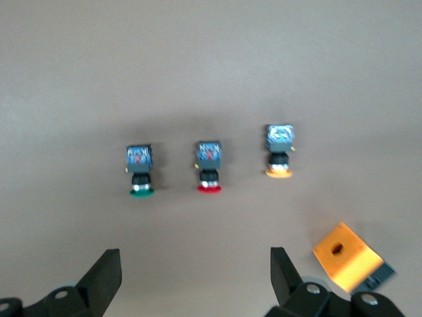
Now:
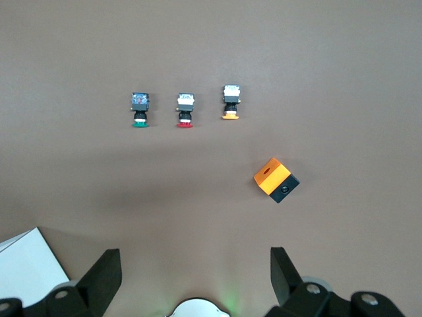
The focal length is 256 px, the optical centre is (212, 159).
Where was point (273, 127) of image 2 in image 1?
[342, 179]
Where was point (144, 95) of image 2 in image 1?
[145, 149]
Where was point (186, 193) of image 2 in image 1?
[216, 277]
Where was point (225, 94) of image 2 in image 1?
[271, 140]
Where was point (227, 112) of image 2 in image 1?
[273, 167]
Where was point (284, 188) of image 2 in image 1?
[371, 281]
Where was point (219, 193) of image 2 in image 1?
[263, 275]
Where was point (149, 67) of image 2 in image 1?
[149, 104]
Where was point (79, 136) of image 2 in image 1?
[54, 209]
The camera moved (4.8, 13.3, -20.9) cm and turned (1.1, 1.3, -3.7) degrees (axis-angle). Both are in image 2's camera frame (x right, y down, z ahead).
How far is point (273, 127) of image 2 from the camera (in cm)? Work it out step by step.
Match in image 1: (342, 179)
Lens distortion: small
Without the rotation = (342, 179) rotated by (-1.1, -1.3, 3.7) degrees = (333, 192)
Parallax in y = 192 - 127 = 65 px
Pixels from centre = 192 - 159 = 33 px
Depth = (focal length * move down - pixels from centre * move ahead) / parallax = (256 * 13.3 - 33 * (-20.9)) / 65 = (3404.8 - (-689.7)) / 65 = 4094.5 / 65 = 63.0 cm
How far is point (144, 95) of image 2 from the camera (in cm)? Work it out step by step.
Match in image 1: (145, 149)
Lens distortion: small
Without the rotation = (145, 149) rotated by (-1.1, -1.3, 3.7) degrees = (139, 149)
Parallax in y = 149 - 95 = 54 px
Pixels from centre = 149 - 159 = -10 px
Depth = (focal length * move down - pixels from centre * move ahead) / parallax = (256 * 13.3 - (-10) * (-20.9)) / 54 = (3404.8 - 209) / 54 = 3195.8 / 54 = 59.2 cm
